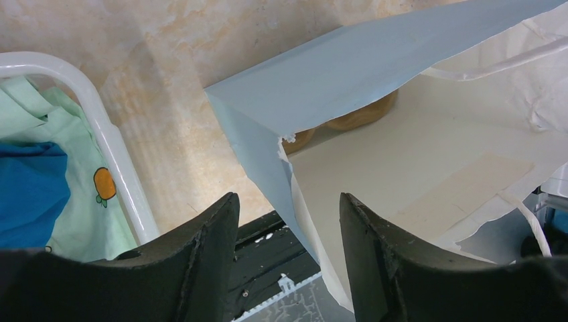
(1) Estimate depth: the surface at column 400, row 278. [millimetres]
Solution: 67 mm
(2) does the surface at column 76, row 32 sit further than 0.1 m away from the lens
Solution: yep
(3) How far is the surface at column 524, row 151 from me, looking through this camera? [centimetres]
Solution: 23.0 cm
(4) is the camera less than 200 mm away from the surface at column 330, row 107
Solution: yep
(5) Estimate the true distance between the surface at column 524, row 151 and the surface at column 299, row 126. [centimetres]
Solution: 20.7 cm
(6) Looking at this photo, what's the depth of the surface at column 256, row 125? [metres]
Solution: 0.168 m
